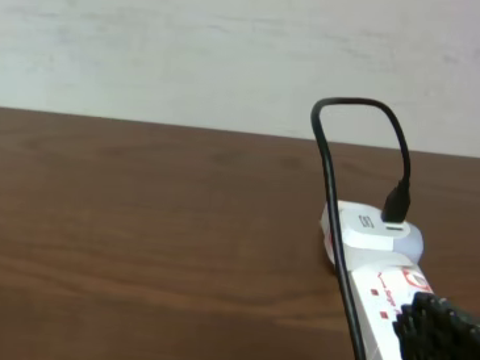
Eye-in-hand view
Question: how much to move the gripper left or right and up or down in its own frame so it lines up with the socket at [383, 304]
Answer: 14.3 cm right, 13.3 cm down

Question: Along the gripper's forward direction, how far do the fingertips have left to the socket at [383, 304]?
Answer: about 16.9 cm

